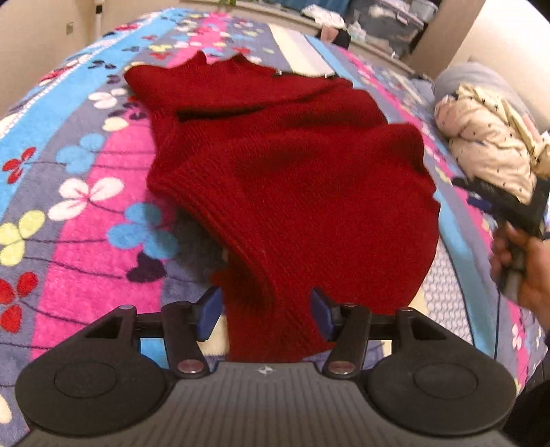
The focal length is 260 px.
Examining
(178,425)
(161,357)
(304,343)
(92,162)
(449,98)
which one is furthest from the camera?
(449,98)

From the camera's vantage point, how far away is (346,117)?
411mm

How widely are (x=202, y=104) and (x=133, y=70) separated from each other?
175 millimetres

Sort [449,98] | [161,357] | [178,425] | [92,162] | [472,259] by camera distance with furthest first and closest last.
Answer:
[449,98] → [472,259] → [92,162] → [161,357] → [178,425]

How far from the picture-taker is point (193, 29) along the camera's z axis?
26.39 inches

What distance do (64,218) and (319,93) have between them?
453mm

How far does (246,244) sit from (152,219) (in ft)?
0.345

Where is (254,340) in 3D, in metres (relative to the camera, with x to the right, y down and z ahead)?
(-0.009, 0.078, 0.169)

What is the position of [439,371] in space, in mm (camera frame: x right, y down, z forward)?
(46, 38, 49)

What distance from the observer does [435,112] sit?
0.820 metres

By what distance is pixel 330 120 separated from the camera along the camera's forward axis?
1.292 ft

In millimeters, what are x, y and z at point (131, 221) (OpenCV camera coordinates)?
(-126, -8, 214)

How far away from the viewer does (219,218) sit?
0.589 ft

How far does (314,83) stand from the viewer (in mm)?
448

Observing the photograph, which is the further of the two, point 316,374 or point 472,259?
point 472,259

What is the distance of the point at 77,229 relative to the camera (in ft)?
0.617

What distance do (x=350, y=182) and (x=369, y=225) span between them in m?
0.063

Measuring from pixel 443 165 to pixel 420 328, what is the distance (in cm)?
74.8

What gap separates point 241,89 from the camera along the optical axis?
0.380m

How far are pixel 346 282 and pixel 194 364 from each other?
204 mm

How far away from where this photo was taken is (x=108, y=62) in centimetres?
39.0

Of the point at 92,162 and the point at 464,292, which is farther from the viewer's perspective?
the point at 464,292

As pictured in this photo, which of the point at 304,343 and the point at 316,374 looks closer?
the point at 316,374
